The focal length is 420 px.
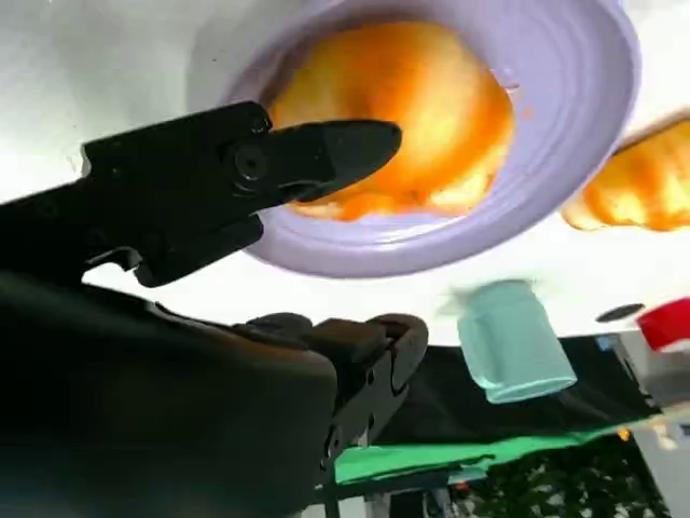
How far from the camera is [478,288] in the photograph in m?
0.398

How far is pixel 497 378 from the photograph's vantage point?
13.82 inches

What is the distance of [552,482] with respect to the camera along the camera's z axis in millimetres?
3221

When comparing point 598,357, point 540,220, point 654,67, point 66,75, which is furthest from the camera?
point 598,357

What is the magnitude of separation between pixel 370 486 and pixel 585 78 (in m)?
1.166

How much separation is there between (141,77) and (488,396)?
1.151ft

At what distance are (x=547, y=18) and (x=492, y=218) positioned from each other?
12.7cm

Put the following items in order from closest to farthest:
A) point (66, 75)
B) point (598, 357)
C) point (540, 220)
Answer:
1. point (66, 75)
2. point (540, 220)
3. point (598, 357)

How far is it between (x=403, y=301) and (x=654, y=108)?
0.238m

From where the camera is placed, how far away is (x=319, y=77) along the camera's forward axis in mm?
148

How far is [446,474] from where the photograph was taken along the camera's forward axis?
1260 millimetres

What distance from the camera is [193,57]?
15.7 cm

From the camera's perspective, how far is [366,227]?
0.265 m

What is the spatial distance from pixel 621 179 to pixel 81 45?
272 mm

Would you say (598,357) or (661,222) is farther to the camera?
(598,357)

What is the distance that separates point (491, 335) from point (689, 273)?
0.253 metres

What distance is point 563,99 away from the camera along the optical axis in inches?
7.56

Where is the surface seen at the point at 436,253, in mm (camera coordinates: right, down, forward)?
(60, -7, 282)

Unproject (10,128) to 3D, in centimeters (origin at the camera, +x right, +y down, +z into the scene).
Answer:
(-13.8, -5.5, 17.2)

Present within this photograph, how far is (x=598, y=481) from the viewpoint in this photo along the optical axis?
3021mm

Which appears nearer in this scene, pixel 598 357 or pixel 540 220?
pixel 540 220

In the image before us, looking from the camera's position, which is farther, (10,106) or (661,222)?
(661,222)

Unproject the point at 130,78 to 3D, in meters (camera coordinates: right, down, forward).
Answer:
(-0.083, -0.072, 0.162)
